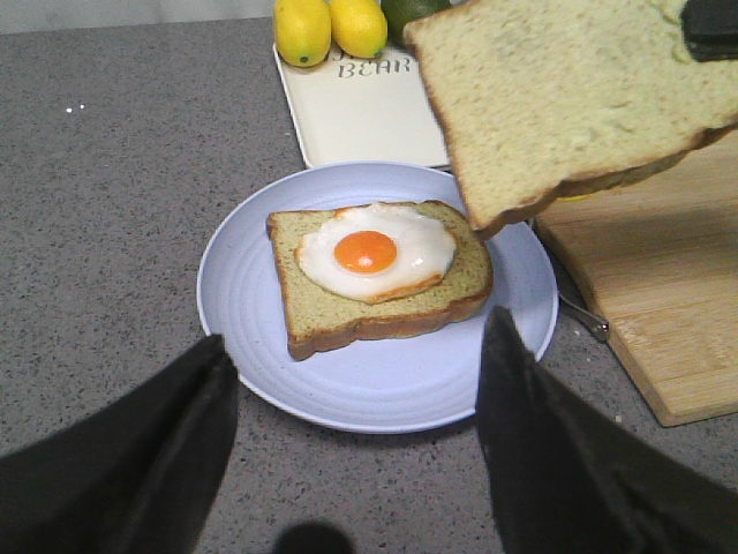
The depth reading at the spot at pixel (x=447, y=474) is 300 mm.
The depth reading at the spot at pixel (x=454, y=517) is 284 mm.
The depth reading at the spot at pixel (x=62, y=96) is 552 mm.
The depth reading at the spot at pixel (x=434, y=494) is 292 mm.
